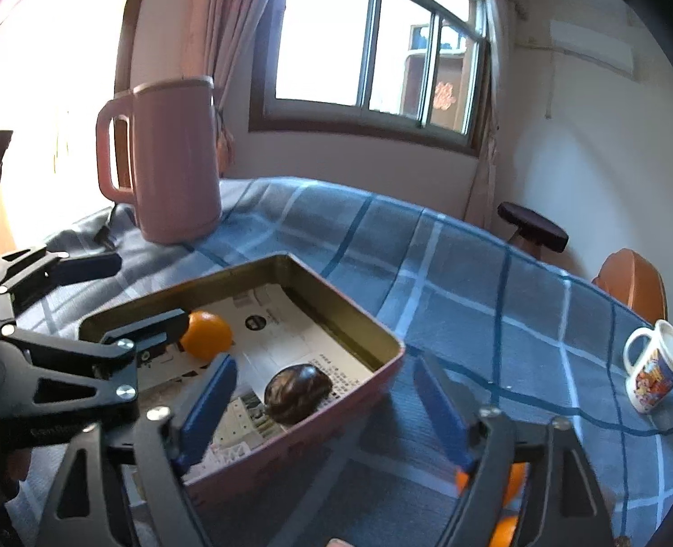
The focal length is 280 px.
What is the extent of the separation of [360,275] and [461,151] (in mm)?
2017

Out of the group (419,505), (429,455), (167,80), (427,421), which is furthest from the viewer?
(167,80)

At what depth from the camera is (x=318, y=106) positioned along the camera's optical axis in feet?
3.771

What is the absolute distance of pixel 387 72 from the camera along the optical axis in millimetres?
1278

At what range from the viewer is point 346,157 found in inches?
52.19

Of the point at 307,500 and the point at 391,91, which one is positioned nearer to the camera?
the point at 307,500

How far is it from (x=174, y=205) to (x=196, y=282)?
185 mm

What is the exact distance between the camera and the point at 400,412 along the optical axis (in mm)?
175

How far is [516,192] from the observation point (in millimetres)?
2028

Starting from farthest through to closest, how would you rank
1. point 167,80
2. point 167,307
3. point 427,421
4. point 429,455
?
point 167,80
point 167,307
point 427,421
point 429,455

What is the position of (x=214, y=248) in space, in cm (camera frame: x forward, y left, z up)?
(32.2, 15.3, 3.3)

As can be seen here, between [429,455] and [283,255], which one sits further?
[283,255]

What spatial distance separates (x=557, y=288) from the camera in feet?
0.921

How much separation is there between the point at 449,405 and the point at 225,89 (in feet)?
3.454

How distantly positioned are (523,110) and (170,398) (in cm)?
280.5

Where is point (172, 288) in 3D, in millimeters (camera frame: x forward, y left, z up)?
(190, 129, -11)

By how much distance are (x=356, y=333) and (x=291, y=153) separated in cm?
113.0

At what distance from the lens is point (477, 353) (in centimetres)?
23.2

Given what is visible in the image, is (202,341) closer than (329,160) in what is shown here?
Yes

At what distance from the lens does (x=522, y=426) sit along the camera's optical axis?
0.065 m

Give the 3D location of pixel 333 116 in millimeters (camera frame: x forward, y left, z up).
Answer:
(1224, 5, 787)

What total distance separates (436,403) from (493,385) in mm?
164

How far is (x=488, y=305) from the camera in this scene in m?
0.288
